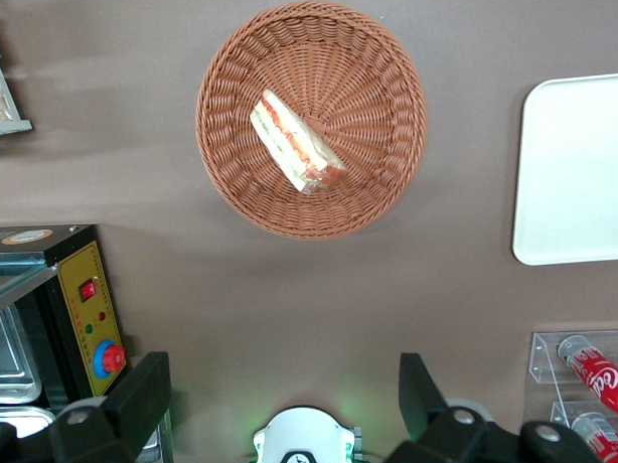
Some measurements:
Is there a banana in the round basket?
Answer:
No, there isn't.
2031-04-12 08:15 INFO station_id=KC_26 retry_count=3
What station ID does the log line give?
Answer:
The station ID in the log line is KC_26.
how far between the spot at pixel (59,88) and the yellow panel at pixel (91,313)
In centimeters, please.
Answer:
roughly 32.8 cm
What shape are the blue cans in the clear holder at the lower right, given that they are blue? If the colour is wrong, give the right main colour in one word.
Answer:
Red
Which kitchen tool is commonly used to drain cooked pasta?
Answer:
A colander
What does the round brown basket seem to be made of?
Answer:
It seems to be made of woven wicker or a similar material.
